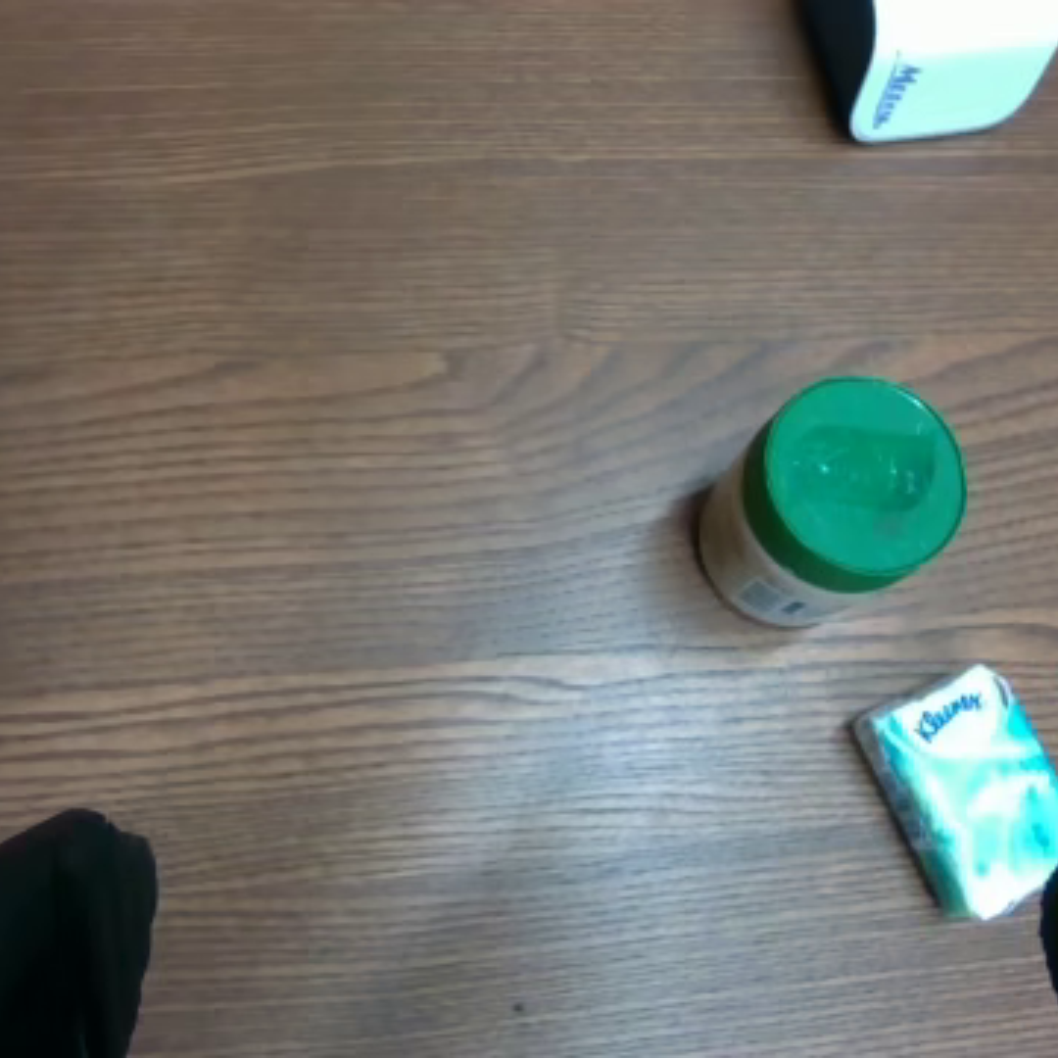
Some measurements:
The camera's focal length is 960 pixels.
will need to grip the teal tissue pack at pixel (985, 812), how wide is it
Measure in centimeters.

5.6

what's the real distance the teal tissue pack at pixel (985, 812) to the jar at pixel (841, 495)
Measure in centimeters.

12.7

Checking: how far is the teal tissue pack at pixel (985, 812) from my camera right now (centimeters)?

32.3

